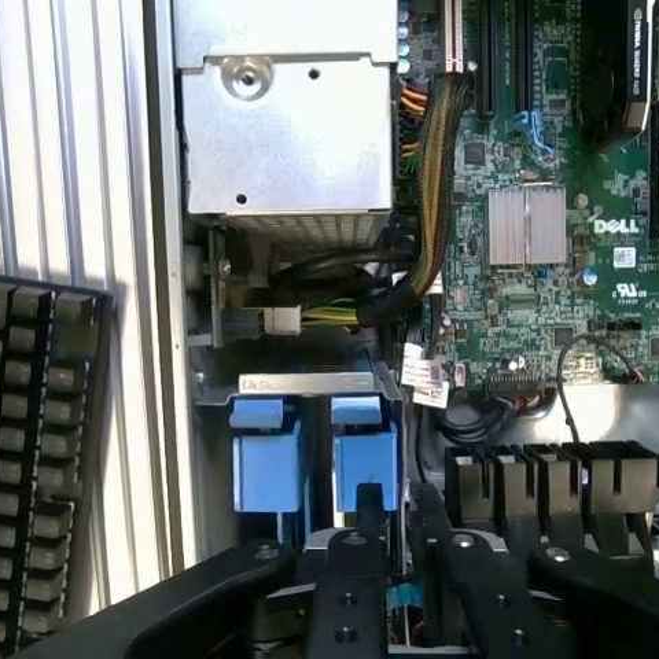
Ignore everything else; how wide is the silver heatsink at <526, 223>? I need it in inches. Answer: 1.7
Could you estimate how far the dark keyboard is from the camera? I need it in inches. Answer: 11.9
Can you tell how far the silver heatsink at <526, 223> is from the camera? I need it in inches. Answer: 12.1
